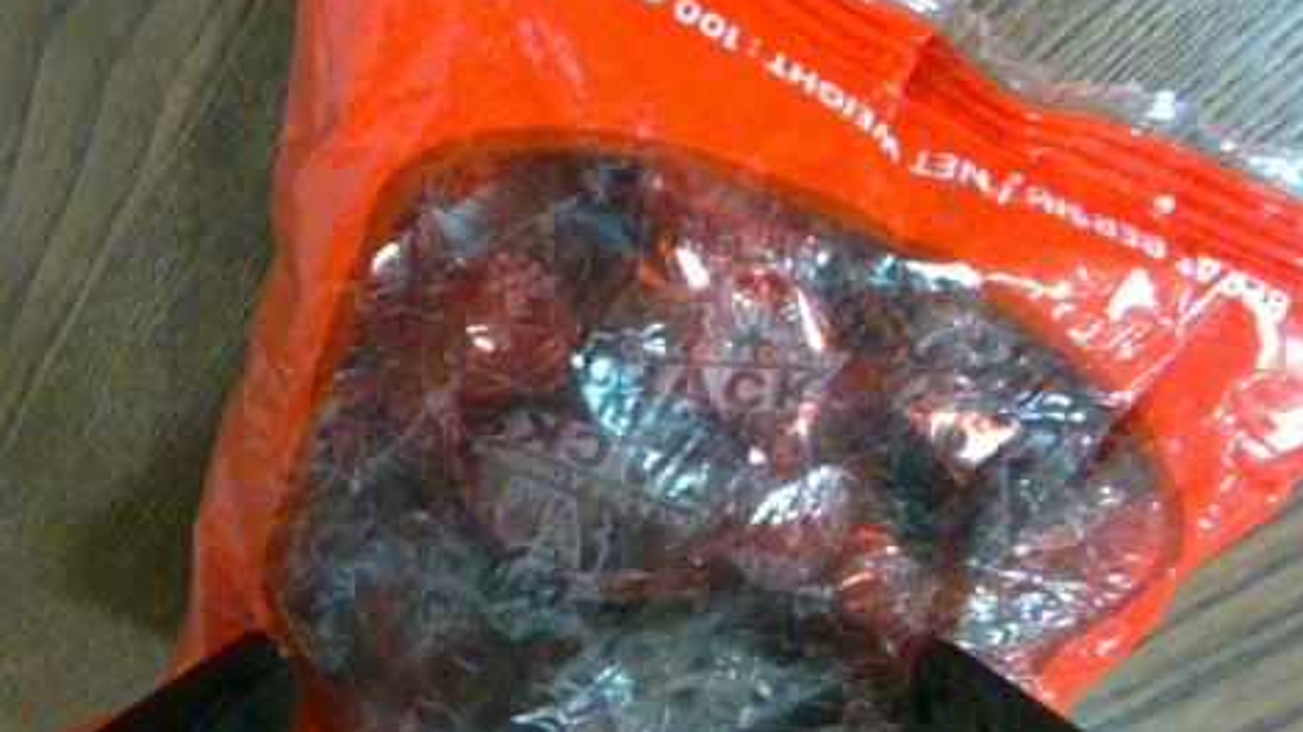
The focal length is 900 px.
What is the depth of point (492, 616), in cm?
8.4
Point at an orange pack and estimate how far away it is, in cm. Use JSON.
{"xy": [794, 359], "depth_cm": 7.9}
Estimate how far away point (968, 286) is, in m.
0.079
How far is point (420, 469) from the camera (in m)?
0.082
